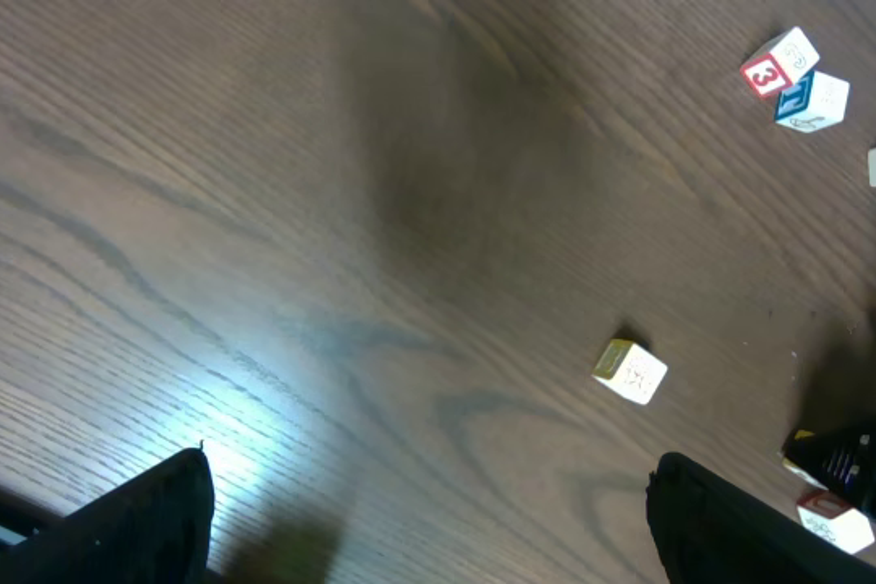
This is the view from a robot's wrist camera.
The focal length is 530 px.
### Determine whether the block at (x=628, y=370) is wider than 5 cm. Return a boolean.
false

### depth from camera for the block at (x=628, y=370)
Use cm.
~34.0 cm

